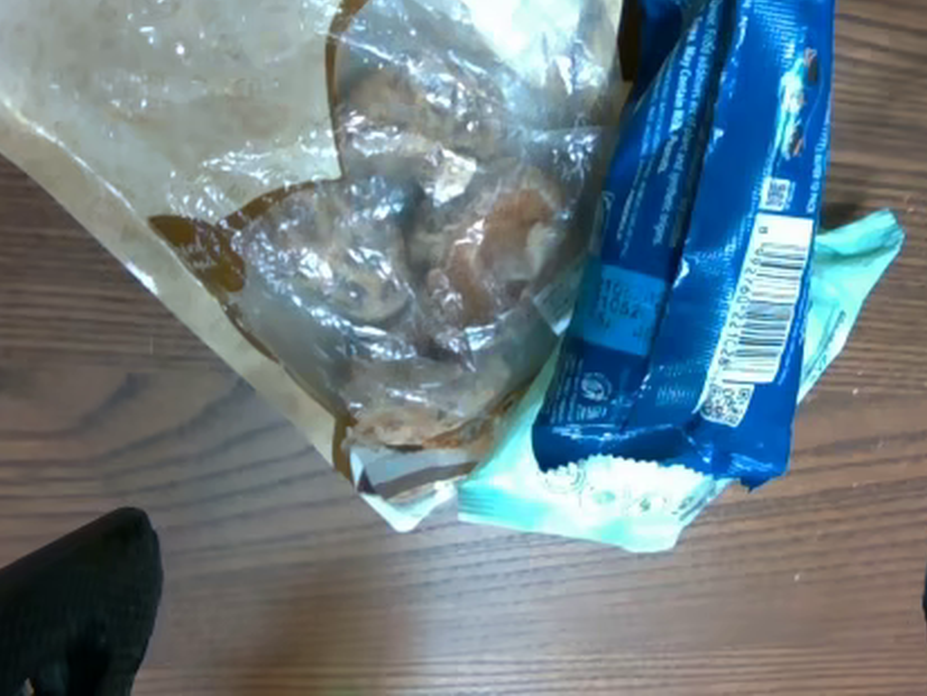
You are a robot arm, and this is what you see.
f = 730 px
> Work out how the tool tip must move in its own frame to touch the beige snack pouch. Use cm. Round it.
left 5 centimetres, then up 5 centimetres, then forward 8 centimetres
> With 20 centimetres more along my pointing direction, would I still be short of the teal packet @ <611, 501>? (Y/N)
N
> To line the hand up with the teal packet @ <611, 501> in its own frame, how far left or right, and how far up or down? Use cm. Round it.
right 2 centimetres, then down 7 centimetres
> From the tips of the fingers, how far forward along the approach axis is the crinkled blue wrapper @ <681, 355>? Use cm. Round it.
6 centimetres
